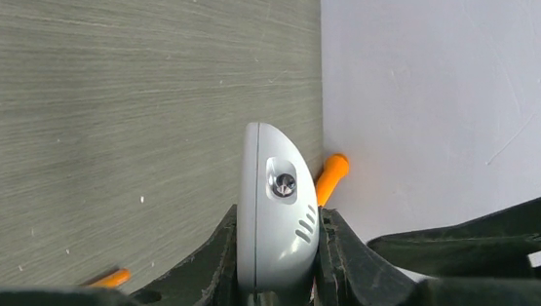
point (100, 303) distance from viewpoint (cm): 3.5
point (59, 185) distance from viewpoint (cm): 29.6
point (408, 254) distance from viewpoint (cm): 19.7
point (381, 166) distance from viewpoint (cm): 83.1
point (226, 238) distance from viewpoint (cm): 10.9
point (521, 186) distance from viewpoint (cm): 73.1
